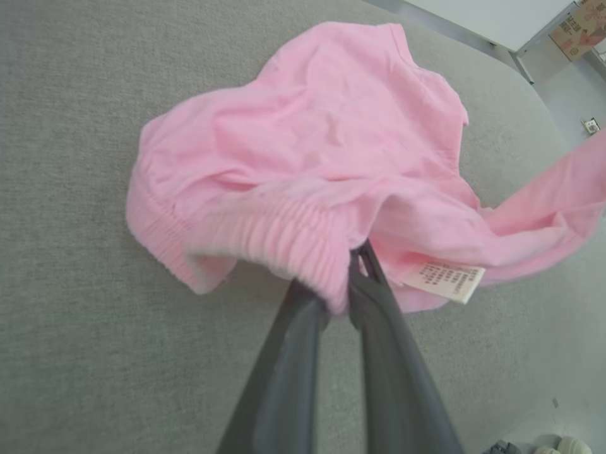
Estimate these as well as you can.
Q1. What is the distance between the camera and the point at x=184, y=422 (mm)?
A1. About 149 mm.

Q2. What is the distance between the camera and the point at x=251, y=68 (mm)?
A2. About 224 mm.

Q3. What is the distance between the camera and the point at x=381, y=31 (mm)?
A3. About 300 mm.

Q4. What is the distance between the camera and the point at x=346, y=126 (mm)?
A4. About 230 mm.

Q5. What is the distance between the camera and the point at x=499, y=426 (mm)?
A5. About 231 mm.

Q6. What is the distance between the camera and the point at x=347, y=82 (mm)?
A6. About 256 mm.

